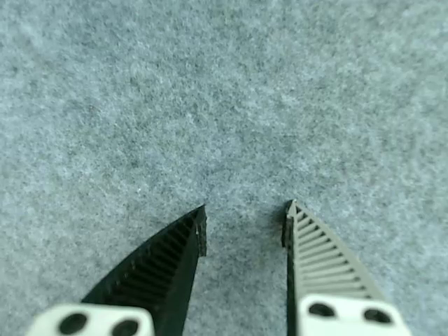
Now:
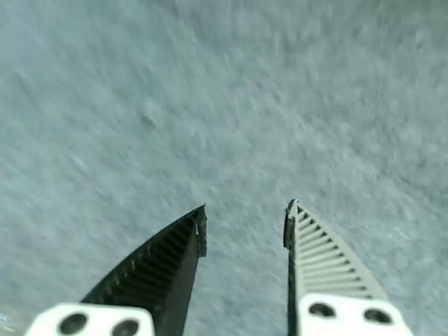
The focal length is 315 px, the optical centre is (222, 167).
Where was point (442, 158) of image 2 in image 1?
out of view
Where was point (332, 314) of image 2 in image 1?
on the gripper
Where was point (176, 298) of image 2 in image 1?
on the gripper
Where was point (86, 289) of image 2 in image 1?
[7, 285]
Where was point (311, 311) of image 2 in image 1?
on the gripper
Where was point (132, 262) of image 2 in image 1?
on the gripper
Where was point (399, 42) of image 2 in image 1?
out of view
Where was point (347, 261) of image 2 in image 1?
on the gripper
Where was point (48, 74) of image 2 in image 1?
out of view
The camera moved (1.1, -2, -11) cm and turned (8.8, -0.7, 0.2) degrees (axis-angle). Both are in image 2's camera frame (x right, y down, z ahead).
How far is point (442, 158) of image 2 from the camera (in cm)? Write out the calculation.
Same point in image 1: out of view, so can't triangulate
Depth: about 20.1 cm
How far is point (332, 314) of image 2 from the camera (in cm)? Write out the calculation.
Same point in image 1: it moves with the camera, so can't triangulate
Depth: about 7.6 cm
